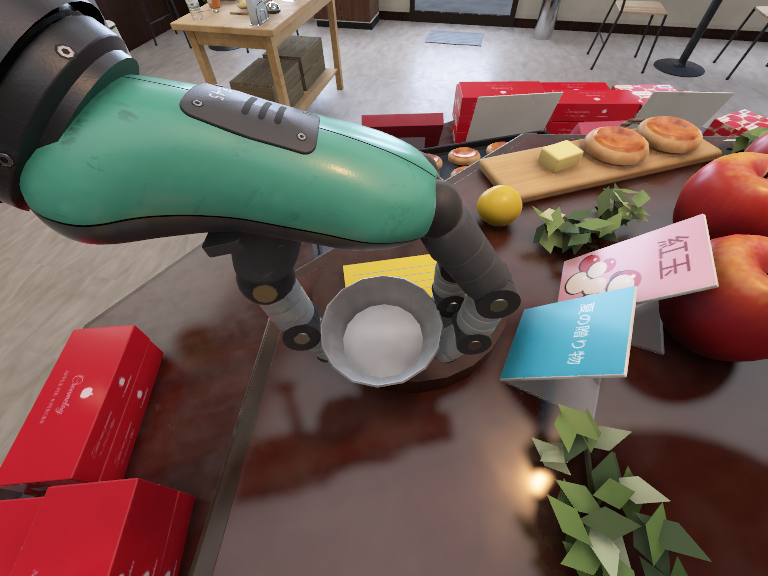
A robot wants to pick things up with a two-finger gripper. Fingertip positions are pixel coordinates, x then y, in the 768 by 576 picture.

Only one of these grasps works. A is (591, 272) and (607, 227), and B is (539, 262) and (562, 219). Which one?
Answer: B

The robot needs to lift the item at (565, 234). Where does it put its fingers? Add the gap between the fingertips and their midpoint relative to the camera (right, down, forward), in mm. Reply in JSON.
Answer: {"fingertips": [[526, 242], [604, 236]], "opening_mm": 81, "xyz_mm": [186, -50, 361]}

